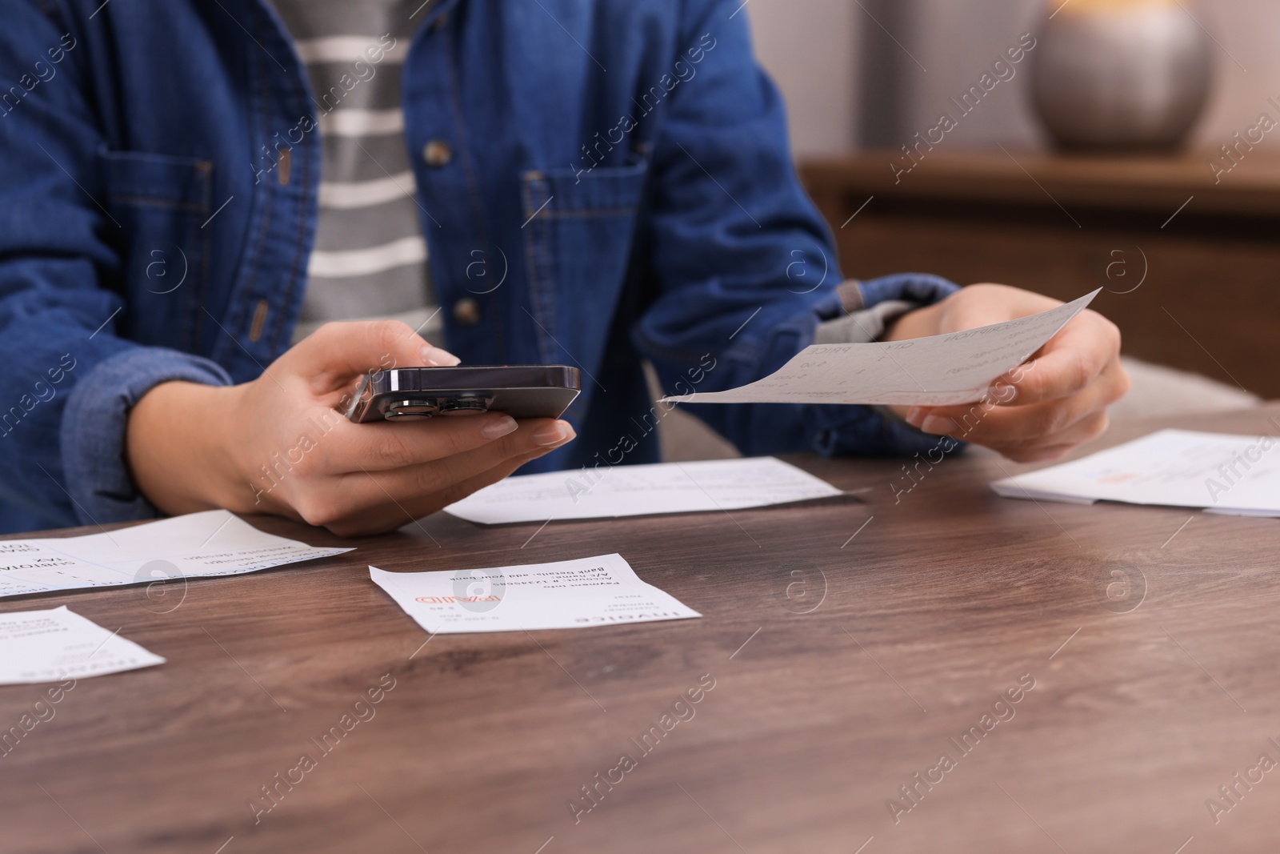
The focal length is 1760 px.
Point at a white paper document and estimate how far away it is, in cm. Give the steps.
Position in the image: (904, 365)
Endpoints: (666, 399), (1100, 288)
Span in pixels = sqrt((1100 - 666)^2 + (399 - 288)^2) = 448 px
Actual span ≈ 19.1 cm
Distance from the camera = focal length * actual span / span in pixels = 1760 * 19.1 / 448 = 75.0 cm
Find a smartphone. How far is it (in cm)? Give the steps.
Position in the image: (466, 390)
Endpoints: (349, 406), (582, 386)
Span in pixels = sqrt((582 - 349)^2 + (406 - 386)^2) = 234 px
Actual span ≈ 9.3 cm
Distance from the camera = focal length * actual span / span in pixels = 1760 * 9.3 / 234 = 69.9 cm
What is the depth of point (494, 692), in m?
0.608
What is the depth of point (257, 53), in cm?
106.3
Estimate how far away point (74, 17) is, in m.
1.026
